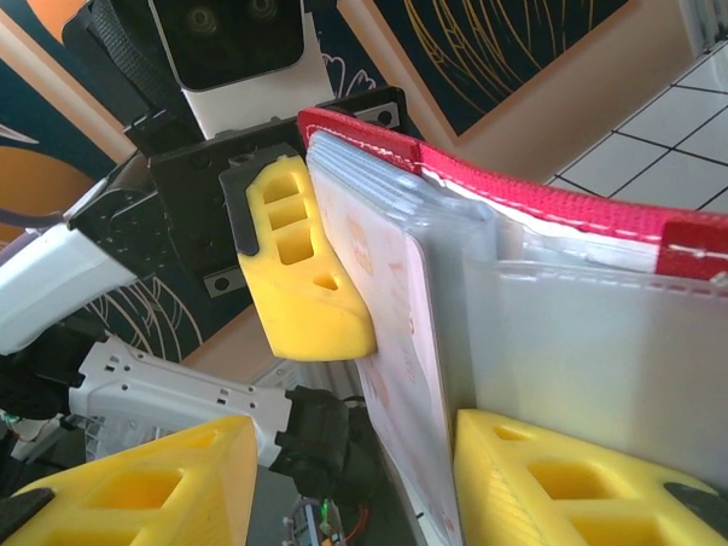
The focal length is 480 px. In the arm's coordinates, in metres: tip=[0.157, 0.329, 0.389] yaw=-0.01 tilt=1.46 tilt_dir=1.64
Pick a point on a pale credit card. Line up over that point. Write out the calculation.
Pale credit card: at (408, 318)
Spot straight below the gripper: (421, 498)
Gap right in the picture ~ 0.022 m, after correcting for the viewing angle (in raw pixels, the point is left of the landing spot)
Gap up in the picture ~ 0.008 m
Picture right, in the arm's axes = (cos(yaw), sin(yaw)) = (cos(-0.01), sin(-0.01)) = (1.000, -0.010)
Picture up, in the arm's axes = (-sin(yaw), cos(yaw)) = (0.010, 1.000)
Move = gap right * picture right + gap up * picture up = 0.022 * (1.000, -0.010) + 0.008 * (0.010, 1.000) = (0.022, 0.008) m
New position = tip + move = (0.157, 0.329) + (0.022, 0.008) = (0.179, 0.337) m
Distance to move = sqrt(0.022**2 + 0.008**2) = 0.023 m
Already lined up (within 0.02 m)? 0.023 >= 0.02, so no
